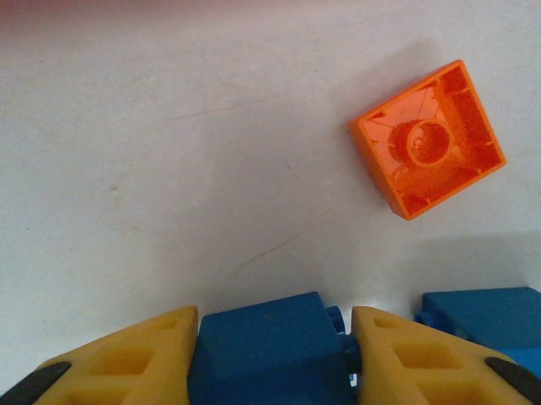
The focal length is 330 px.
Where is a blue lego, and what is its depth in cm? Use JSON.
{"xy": [266, 354], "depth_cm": 8.1}
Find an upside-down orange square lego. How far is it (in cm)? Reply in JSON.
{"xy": [428, 139], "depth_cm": 9.3}
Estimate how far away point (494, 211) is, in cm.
10.6
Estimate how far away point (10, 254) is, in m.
0.099
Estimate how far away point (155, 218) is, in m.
0.100
